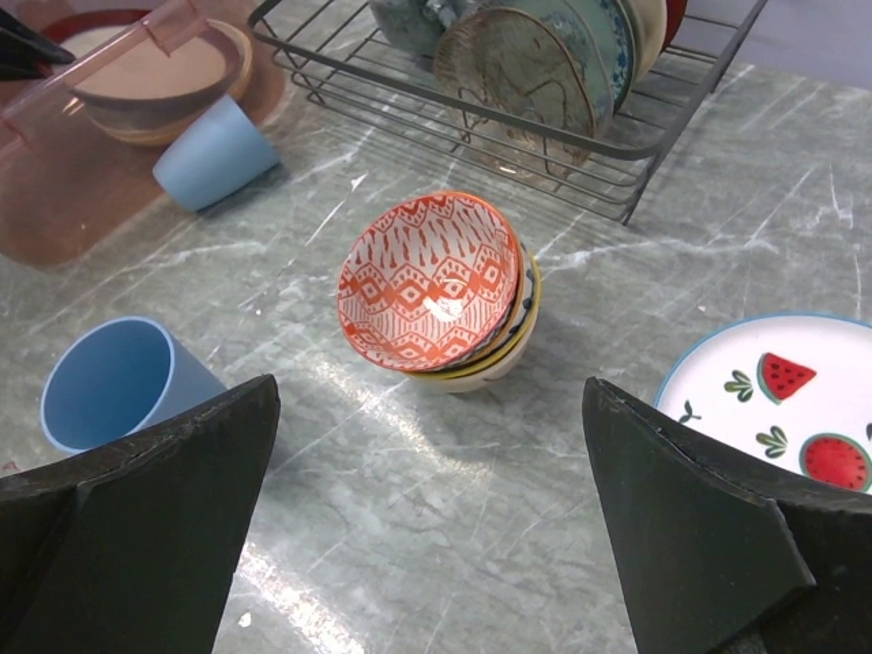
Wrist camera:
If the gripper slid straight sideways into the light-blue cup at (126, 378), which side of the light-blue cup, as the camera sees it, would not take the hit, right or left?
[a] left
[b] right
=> a
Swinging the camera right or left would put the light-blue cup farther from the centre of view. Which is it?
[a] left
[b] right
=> b
